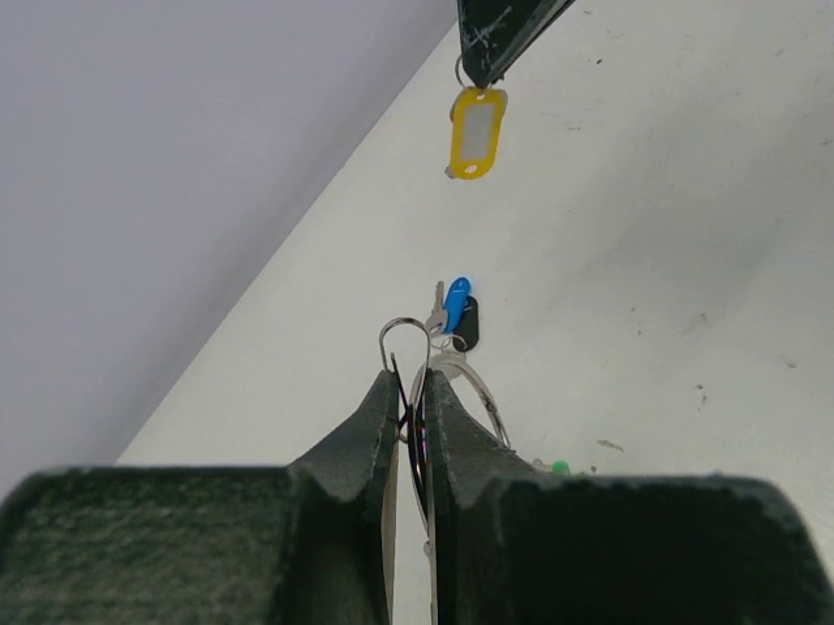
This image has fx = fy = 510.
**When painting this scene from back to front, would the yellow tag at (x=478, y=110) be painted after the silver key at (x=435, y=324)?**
yes

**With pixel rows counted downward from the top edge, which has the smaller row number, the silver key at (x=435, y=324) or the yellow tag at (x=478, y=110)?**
the yellow tag

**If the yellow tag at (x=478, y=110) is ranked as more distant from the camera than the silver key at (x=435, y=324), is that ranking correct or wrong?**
wrong

